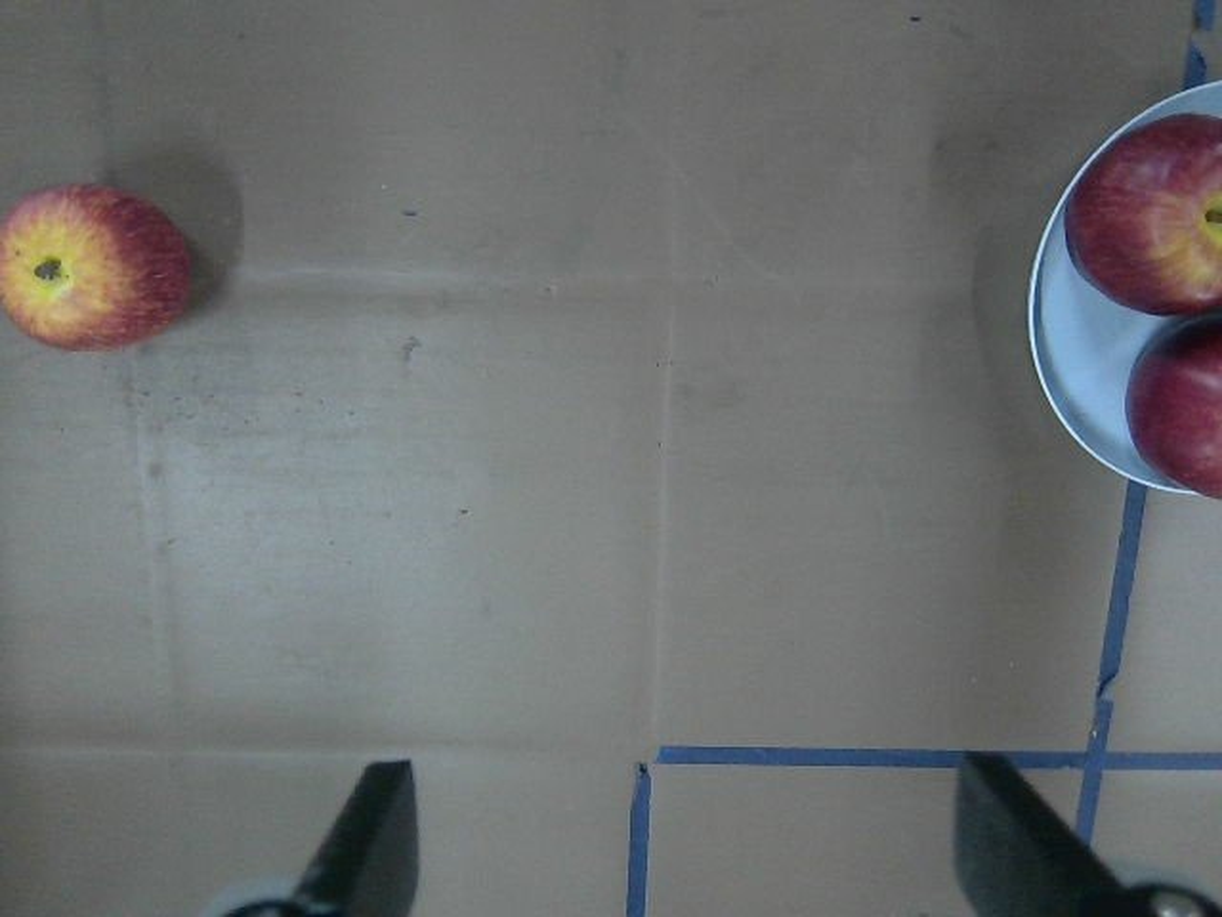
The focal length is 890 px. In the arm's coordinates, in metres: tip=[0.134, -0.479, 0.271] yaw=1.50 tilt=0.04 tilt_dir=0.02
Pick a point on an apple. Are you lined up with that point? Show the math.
Apple: pixel (96, 266)
Where the gripper would land: (639, 495)
Gap right in the picture ≈ -0.215 m
Gap up in the picture ≈ 0.108 m
Picture right, in the arm's axes = (cos(yaw), sin(yaw)) = (cos(1.50), sin(1.50)) = (0.071, 0.997)
Picture up, in the arm's axes = (-sin(yaw), cos(yaw)) = (-0.997, 0.071)
Move = gap right · picture right + gap up · picture up = -0.215 · (0.071, 0.997) + 0.108 · (-0.997, 0.071) = (-0.123, -0.207) m
Target = tip + move = (0.134, -0.479) + (-0.123, -0.207) = (0.011, -0.686) m
Distance to move = √((-0.123)² + (-0.207)²) = 0.241 m
Lined up (within 0.02 m)? 0.241 ≥ 0.02, so no
